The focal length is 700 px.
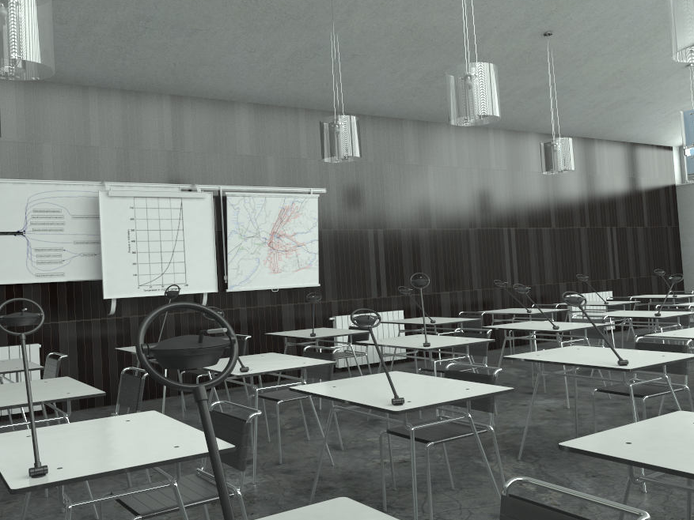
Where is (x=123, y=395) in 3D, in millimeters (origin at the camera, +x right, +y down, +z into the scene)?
(-1377, 834, 4332)

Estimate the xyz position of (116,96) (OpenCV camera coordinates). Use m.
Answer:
(-2.40, -1.71, 7.28)

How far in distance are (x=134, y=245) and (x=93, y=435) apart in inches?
180

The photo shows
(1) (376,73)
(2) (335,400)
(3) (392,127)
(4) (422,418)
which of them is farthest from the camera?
(3) (392,127)

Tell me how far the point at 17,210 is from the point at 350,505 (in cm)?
589

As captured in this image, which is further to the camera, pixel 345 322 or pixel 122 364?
pixel 345 322

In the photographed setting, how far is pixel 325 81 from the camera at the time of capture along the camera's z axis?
804cm

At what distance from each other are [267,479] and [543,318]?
5063 mm

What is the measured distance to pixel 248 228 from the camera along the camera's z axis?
7.86 m

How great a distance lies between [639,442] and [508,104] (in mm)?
8090

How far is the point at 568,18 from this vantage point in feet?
25.7

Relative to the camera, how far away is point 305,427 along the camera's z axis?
5.20m

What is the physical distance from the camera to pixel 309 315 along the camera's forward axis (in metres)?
8.41

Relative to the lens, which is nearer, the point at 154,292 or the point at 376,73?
the point at 154,292

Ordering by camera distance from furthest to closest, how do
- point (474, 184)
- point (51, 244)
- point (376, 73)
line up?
point (474, 184), point (376, 73), point (51, 244)

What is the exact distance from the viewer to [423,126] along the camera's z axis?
31.5 ft

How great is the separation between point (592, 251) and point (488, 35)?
494 centimetres

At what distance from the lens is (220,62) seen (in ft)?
23.8

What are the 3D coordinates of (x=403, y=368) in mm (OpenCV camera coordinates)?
(702, 1340, 8674)

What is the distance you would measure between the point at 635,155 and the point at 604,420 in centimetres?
817

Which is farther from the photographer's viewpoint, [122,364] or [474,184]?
[474,184]

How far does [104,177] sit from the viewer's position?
7.14 meters

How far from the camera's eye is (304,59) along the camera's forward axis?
24.7ft
